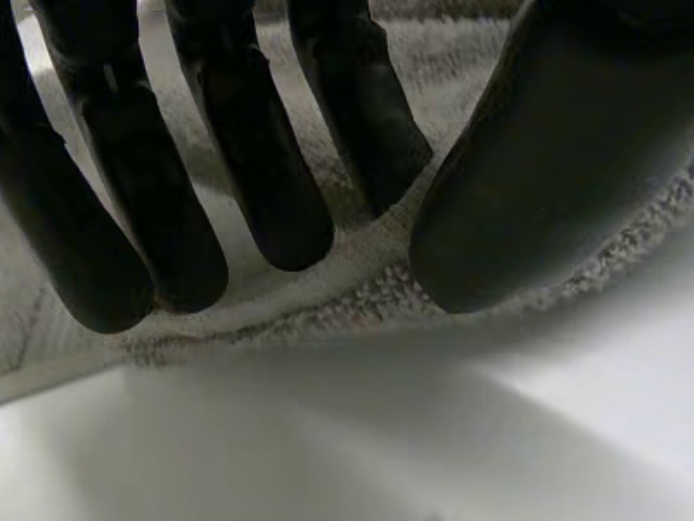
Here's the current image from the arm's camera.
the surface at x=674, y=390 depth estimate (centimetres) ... 13.6
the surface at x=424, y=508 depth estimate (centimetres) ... 12.8
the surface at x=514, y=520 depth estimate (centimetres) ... 12.3
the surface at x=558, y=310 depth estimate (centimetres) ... 15.8
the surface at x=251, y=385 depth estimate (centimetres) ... 16.2
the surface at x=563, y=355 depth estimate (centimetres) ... 14.8
